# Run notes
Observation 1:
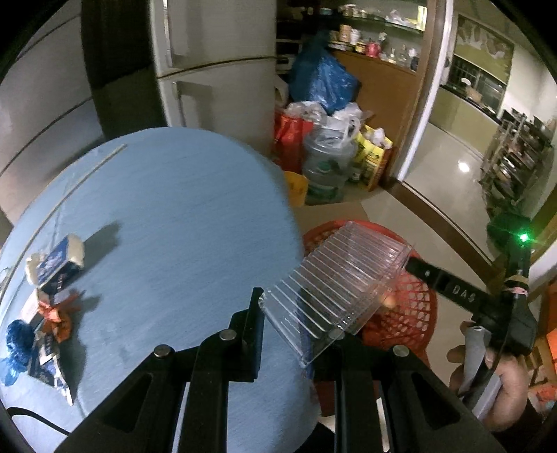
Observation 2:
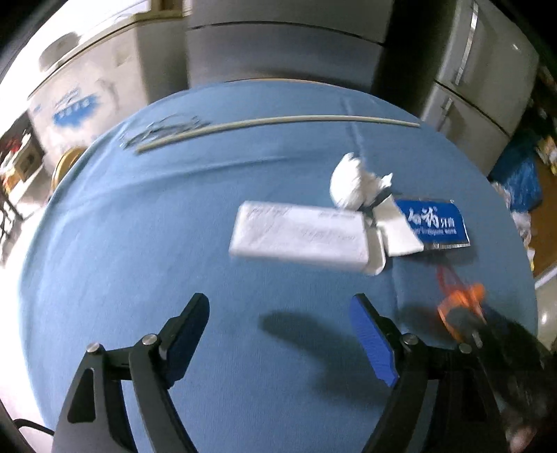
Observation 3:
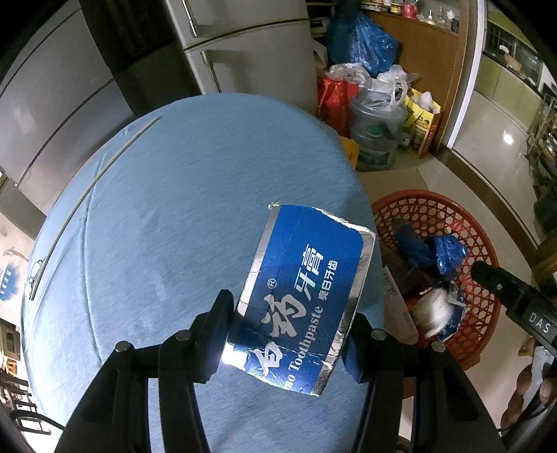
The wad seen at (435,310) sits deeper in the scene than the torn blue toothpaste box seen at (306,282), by 14.0 cm.
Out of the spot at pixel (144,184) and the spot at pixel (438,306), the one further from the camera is the spot at pixel (144,184).
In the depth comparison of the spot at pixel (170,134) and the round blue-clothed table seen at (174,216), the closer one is the round blue-clothed table seen at (174,216).
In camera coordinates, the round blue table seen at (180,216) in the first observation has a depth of 26.4 cm.
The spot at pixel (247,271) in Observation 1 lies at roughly 21.9 cm from the camera.
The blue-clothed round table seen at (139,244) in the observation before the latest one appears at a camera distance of 15.8 cm.
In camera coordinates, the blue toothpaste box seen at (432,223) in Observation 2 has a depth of 14.8 cm.
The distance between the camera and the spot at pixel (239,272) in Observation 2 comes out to 15.3 cm.
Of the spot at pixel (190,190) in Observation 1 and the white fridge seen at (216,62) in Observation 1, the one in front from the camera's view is the spot at pixel (190,190) in Observation 1.
